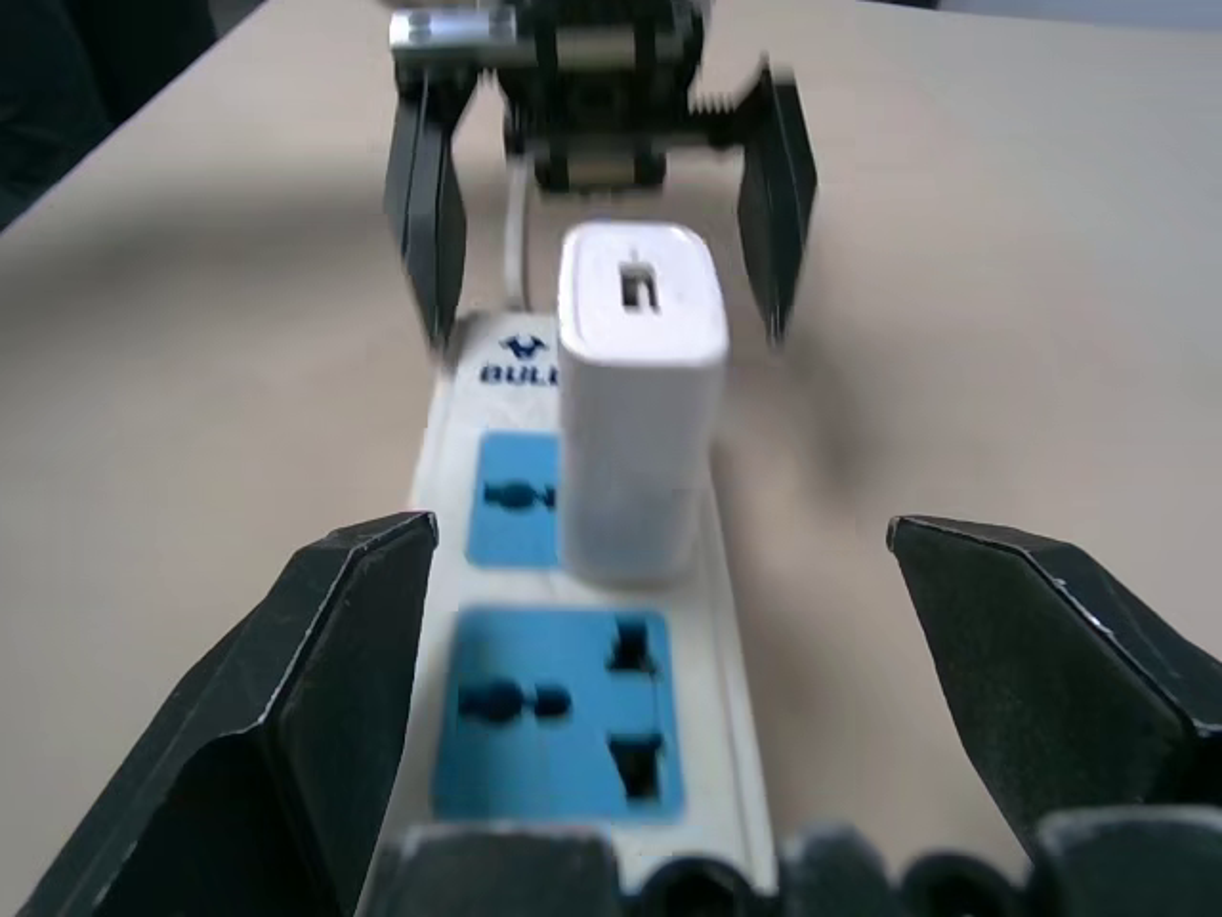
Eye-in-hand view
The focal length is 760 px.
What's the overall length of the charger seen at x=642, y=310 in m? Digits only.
0.065
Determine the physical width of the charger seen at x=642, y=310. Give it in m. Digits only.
0.022
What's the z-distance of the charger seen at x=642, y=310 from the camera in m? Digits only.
0.107
